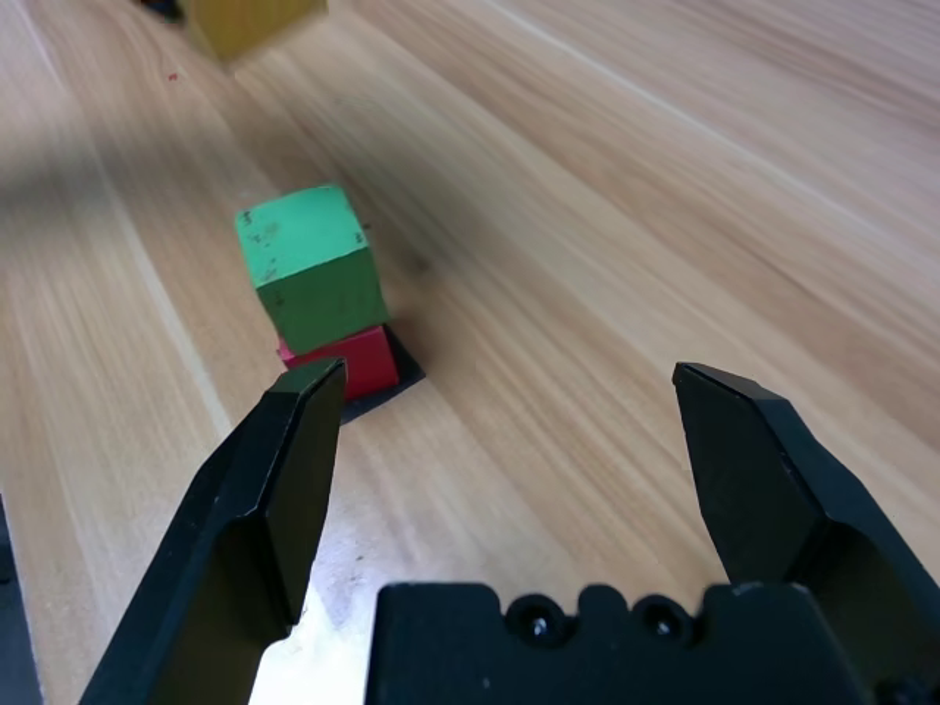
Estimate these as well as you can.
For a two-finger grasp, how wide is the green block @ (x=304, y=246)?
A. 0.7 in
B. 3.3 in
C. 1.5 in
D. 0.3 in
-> C.
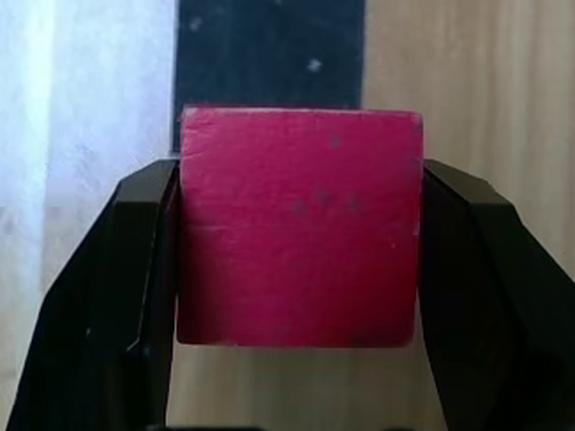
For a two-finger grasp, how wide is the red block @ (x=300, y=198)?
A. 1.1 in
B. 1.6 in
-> B.
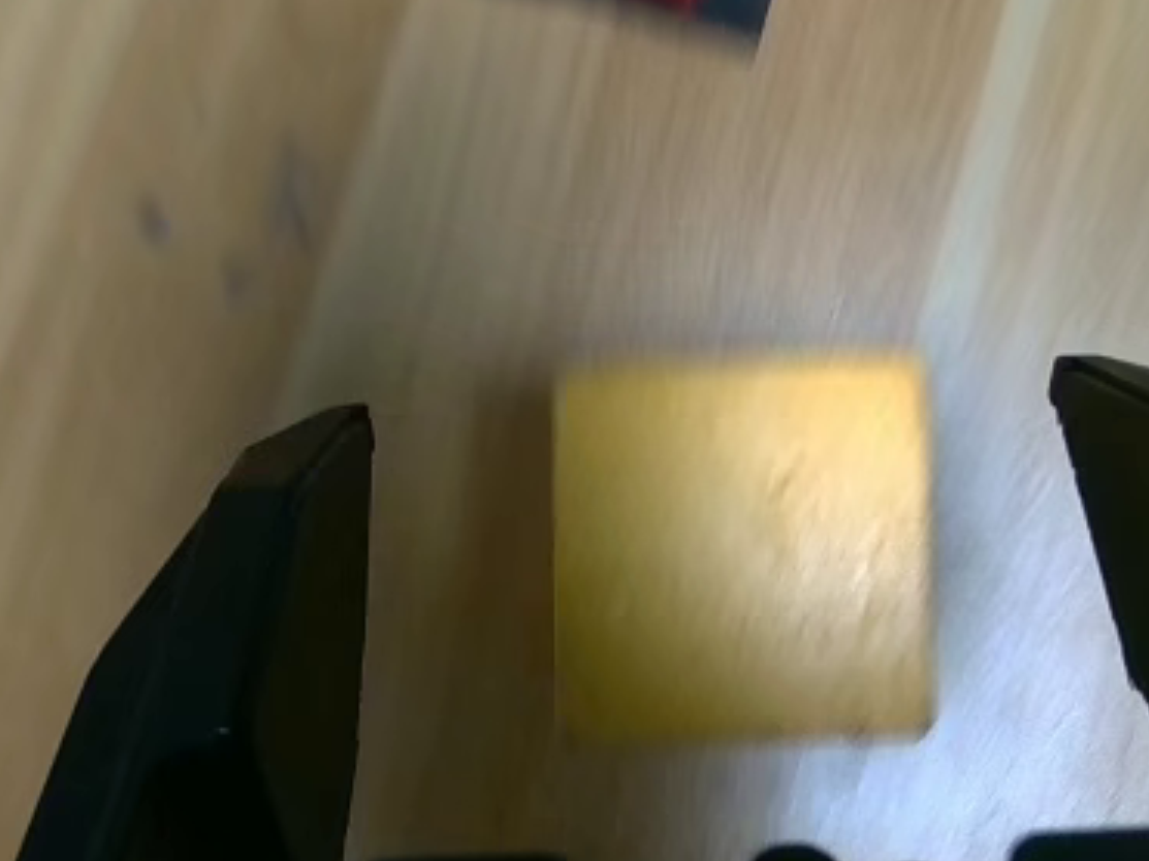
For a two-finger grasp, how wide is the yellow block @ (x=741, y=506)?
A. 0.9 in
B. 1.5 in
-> B.
